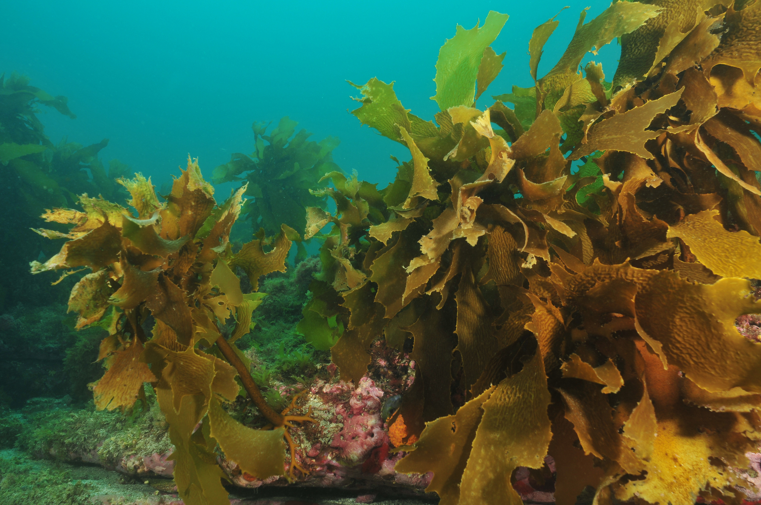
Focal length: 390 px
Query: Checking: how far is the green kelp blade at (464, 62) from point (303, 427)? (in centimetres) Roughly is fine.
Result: About 77 cm apart.
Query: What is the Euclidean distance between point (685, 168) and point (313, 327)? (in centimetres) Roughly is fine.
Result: Somewhere around 77 cm.
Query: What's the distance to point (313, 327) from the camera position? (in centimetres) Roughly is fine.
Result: About 87 cm from the camera.
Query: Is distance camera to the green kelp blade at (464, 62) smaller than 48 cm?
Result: nope
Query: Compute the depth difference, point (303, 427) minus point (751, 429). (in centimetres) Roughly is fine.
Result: About 30 cm further away.
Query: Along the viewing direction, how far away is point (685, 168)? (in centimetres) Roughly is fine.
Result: About 67 cm.
